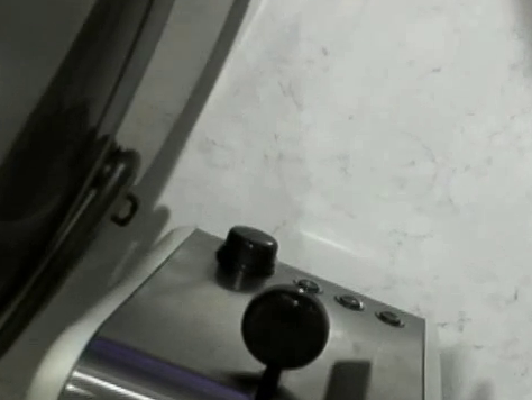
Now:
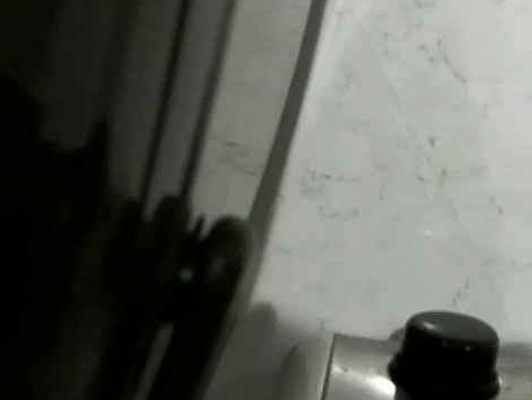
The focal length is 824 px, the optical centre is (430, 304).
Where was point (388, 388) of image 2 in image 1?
[212, 261]
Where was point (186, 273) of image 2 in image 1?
[107, 167]
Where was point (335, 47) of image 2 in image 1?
[231, 73]
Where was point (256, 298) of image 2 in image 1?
[159, 202]
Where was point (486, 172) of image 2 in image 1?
[304, 161]
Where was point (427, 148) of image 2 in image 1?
[273, 140]
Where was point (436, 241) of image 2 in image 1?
[269, 193]
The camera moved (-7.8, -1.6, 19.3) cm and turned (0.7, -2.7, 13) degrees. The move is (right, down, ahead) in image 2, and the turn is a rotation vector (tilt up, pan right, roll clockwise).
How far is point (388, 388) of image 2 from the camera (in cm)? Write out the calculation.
In image 1: (212, 261)
Lens distortion: small
Without the rotation = (212, 261) rotated by (-0.7, 2.7, -13) degrees = (250, 317)
Parallax in x = 250 - 388 = -138 px
Pixels from centre = 250 - 430 = -180 px
Depth = (focal length * move right - pixels from centre * move ahead) / parallax = (824 * (-7.8) - (-180) * 19.3) / (-138) = (-6427.2 - (-3474)) / (-138) = -2953.2 / (-138) = 21.4 cm
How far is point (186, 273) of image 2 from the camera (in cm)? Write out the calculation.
In image 1: (107, 167)
Lens distortion: small
Without the rotation = (107, 167) rotated by (-0.7, 2.7, -13) degrees = (130, 250)
Parallax in x = 130 - 186 = -56 px
Pixels from centre = 130 - 430 = -300 px
Depth = (focal length * move right - pixels from centre * move ahead) / parallax = (824 * (-7.8) - (-300) * 19.3) / (-56) = (-6427.2 - (-5790)) / (-56) = -637.2 / (-56) = 11.4 cm
